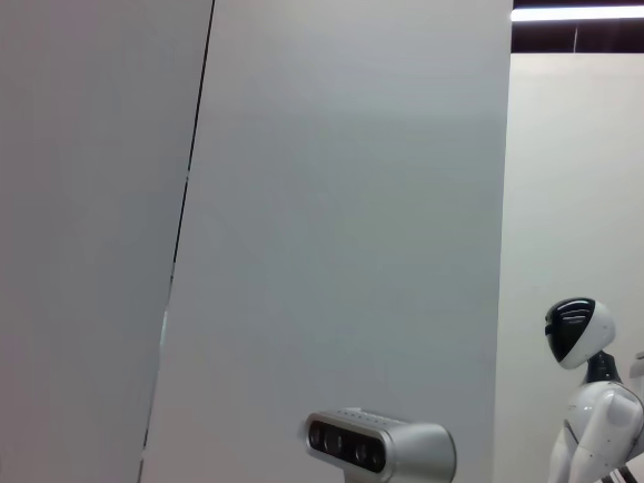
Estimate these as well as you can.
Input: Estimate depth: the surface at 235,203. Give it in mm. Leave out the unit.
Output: 878
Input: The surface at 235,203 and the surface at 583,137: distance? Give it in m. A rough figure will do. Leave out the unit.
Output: 2.64
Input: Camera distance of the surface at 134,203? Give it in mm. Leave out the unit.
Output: 774
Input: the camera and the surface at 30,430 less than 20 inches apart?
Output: No
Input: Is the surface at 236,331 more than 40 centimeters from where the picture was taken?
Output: Yes
